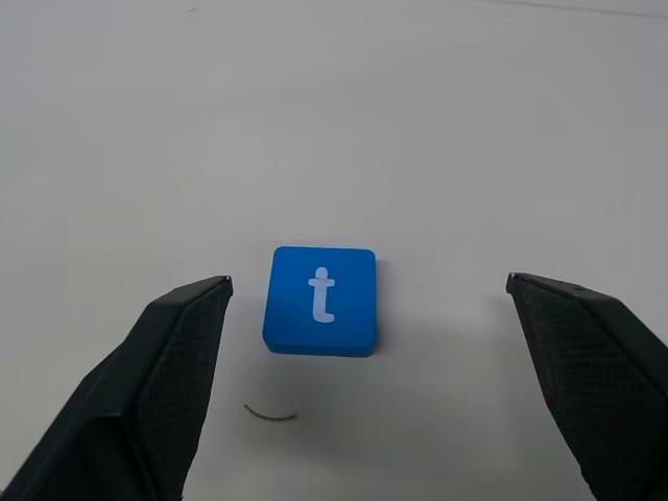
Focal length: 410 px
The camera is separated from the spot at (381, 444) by 4.1 inches.
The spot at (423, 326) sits 4.8 inches from the camera.
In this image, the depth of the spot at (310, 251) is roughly 4.9 inches.
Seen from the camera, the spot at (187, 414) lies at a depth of 2.9 inches.
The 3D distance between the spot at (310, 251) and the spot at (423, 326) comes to 1.6 inches.
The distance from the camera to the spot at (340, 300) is 4.5 inches.
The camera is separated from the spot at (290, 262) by 4.8 inches.
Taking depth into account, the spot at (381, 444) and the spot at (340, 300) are 1.5 inches apart.
